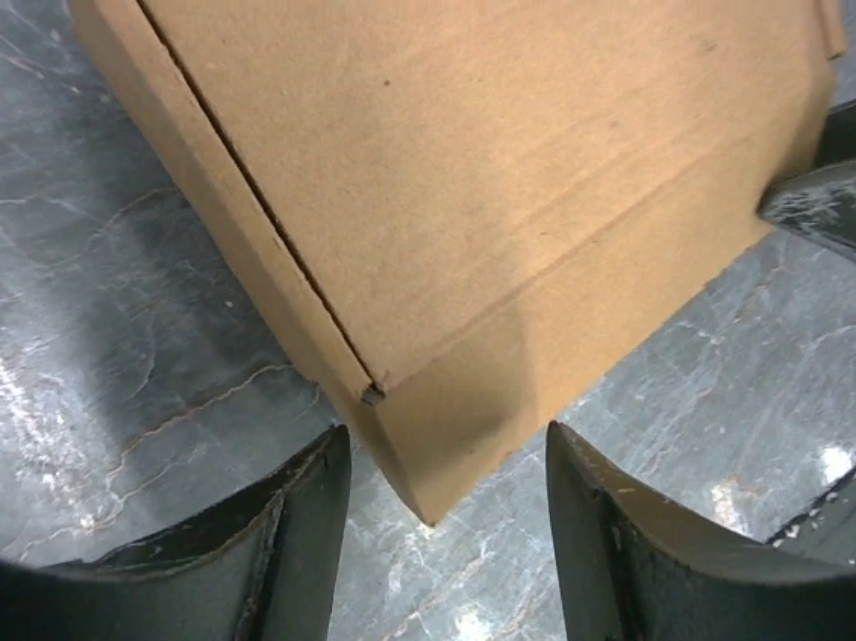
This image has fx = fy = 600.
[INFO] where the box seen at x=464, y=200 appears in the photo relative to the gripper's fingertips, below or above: above
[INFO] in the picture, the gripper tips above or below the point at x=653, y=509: above
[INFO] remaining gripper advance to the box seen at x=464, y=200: 2.3 centimeters
